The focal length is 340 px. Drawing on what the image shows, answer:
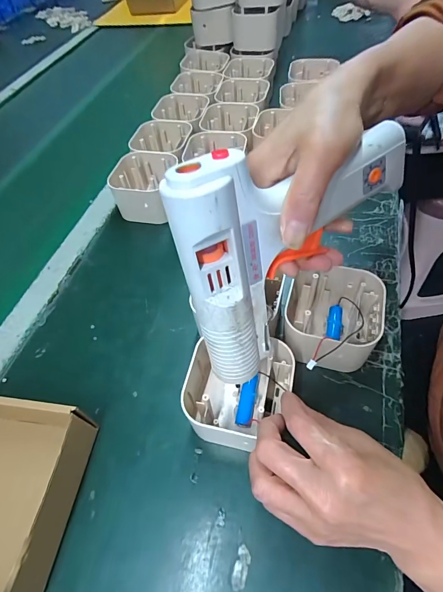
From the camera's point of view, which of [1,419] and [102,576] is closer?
[102,576]

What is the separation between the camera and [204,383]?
1.124ft

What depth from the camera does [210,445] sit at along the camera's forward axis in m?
0.313

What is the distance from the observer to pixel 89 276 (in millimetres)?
445

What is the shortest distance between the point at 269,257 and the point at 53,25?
4.216ft

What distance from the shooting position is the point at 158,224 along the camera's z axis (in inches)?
19.34

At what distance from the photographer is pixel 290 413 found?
0.775ft

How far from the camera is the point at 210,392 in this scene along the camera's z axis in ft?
1.105

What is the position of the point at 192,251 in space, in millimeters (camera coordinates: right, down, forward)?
(-16, -25, 190)

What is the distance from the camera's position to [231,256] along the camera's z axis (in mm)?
205

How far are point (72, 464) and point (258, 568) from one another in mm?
180

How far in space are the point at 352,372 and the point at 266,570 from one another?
0.601 ft

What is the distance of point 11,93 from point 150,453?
88.7 cm

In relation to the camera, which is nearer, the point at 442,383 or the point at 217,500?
the point at 217,500

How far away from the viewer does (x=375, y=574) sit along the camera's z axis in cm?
25.1

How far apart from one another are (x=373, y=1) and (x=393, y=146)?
564 millimetres

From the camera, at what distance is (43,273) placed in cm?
44.4

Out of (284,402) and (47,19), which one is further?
(47,19)

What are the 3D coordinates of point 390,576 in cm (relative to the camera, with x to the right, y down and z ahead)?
(12.5, 20.7, 25.1)

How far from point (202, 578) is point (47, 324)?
30.5cm

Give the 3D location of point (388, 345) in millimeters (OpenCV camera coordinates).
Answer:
(174, 52, 355)

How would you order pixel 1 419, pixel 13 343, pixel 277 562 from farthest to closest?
pixel 13 343
pixel 1 419
pixel 277 562

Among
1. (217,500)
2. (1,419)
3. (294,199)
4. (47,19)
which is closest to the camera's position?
(294,199)
